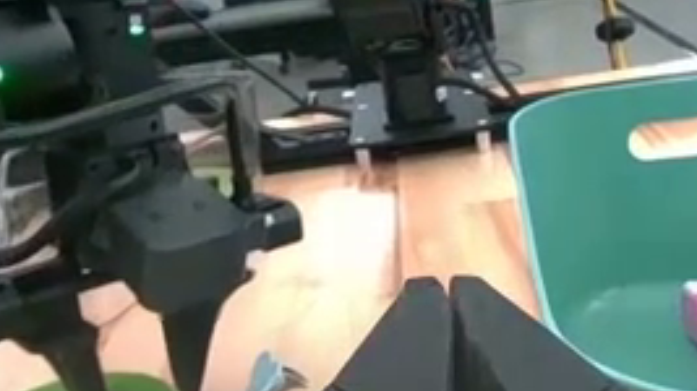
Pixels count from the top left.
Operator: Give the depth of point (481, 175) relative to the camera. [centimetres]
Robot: About 68.6 cm.
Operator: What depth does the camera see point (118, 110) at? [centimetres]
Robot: About 33.8 cm.
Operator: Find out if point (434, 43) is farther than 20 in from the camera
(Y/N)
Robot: Y.
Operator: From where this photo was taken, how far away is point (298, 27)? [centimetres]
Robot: About 127.3 cm.
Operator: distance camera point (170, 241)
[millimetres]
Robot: About 337 mm.
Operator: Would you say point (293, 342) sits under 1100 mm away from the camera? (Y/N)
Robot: Y.
